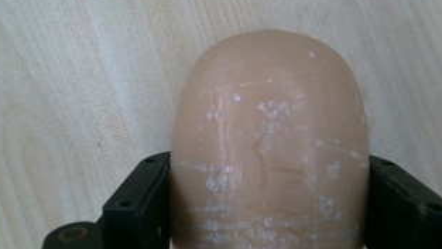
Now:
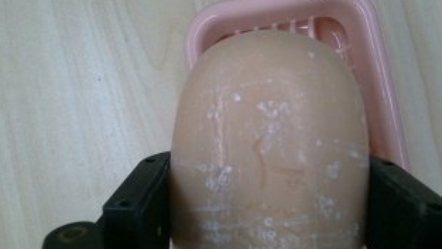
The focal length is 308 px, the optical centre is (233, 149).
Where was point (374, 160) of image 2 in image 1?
on the gripper
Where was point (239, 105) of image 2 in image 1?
moved
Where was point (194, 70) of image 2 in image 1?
moved
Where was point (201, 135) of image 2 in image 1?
moved
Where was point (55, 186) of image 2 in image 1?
out of view
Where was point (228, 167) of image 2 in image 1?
moved
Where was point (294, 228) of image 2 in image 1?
moved
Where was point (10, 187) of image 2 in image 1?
out of view
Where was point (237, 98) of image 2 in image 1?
moved
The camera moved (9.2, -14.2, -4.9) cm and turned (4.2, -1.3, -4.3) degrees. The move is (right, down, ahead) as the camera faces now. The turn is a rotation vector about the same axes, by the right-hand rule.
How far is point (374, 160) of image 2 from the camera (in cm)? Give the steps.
In image 1: it moves with the camera, so can't triangulate
Depth ≈ 8.7 cm
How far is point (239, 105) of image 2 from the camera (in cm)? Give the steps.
In image 1: it moved, so can't triangulate
Depth ≈ 7.1 cm
